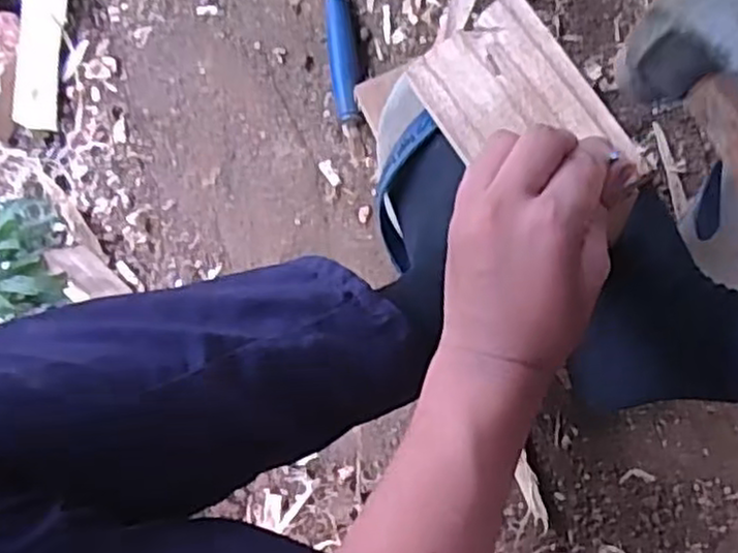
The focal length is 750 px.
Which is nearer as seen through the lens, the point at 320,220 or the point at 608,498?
the point at 608,498

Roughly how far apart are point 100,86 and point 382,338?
513 millimetres

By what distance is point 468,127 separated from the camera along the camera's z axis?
0.40 m

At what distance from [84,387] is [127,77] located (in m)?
0.55

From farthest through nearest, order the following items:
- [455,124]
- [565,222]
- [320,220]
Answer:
1. [320,220]
2. [455,124]
3. [565,222]

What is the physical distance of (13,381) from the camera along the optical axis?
0.30 m

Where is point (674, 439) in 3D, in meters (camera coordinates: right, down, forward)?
(0.249, 0.132, 0.569)

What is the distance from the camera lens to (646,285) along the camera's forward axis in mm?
466

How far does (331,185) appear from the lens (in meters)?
0.68

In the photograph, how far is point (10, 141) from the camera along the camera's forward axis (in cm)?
82.3

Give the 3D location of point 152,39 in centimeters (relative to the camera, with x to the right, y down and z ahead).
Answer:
(-20.3, -22.4, 79.5)

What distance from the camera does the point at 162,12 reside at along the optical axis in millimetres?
791

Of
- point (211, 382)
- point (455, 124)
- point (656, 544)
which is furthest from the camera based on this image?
point (656, 544)

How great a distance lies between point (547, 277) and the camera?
312mm

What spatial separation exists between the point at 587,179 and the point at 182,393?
20.3cm

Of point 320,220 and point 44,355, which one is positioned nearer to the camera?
point 44,355

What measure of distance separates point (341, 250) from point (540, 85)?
0.31 m

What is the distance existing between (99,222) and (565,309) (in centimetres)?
55.8

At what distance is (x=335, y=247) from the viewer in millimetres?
669

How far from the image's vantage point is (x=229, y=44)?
2.465 feet

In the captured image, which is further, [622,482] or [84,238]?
[84,238]

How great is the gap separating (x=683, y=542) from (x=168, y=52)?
0.66 meters

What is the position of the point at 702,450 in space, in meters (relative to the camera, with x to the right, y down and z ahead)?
(0.272, 0.141, 0.566)
